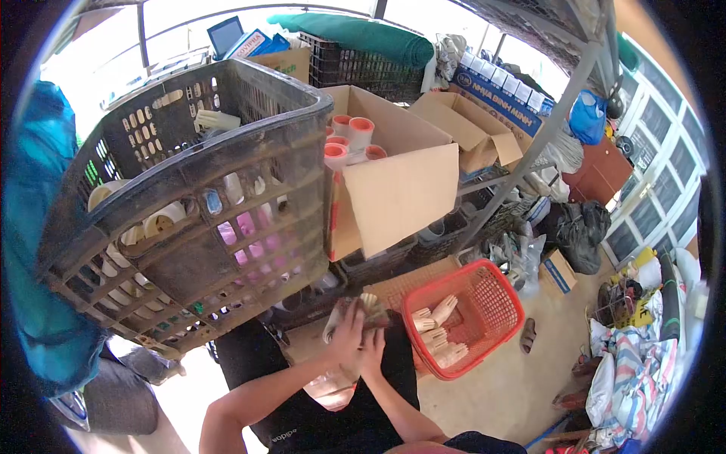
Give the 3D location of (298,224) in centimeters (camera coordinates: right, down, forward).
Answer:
(-6.9, -0.5, 26.0)

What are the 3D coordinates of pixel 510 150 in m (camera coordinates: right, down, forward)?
(0.407, -0.210, 0.509)

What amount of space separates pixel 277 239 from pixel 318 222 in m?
0.058

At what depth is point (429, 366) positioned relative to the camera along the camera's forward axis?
0.563 meters

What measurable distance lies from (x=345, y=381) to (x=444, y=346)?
0.490m

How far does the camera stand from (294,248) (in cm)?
28.9

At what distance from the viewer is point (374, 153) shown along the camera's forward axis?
0.482 m

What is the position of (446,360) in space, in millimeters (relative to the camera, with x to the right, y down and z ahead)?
(287, 438, 649)

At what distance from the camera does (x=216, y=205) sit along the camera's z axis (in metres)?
0.169

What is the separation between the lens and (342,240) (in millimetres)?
366

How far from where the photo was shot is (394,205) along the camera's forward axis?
12.03 inches

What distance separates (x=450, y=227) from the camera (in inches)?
43.30

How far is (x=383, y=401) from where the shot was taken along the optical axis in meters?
0.410

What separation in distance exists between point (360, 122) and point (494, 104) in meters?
0.553

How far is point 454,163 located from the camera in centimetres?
36.1
